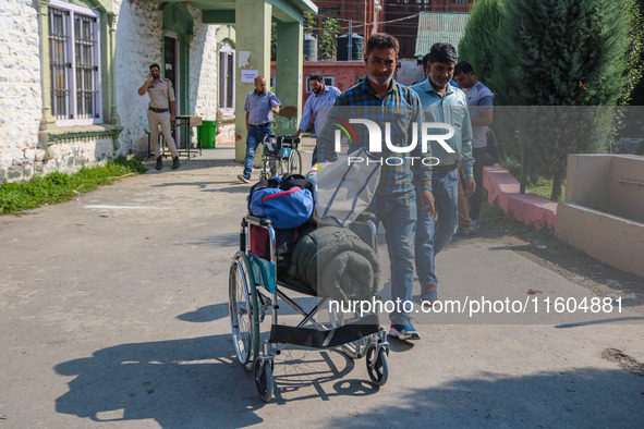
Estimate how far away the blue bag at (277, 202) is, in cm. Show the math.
Edge pixels: (247, 202), (313, 202)
Physical size ≈ 36.8 cm
Size in the image = 313 - 247 = 66 px
Focal length ≈ 670 px
Distance from the camera = focal length * physical size / size in the image = 670 * 36.8 / 66 = 373.6 cm
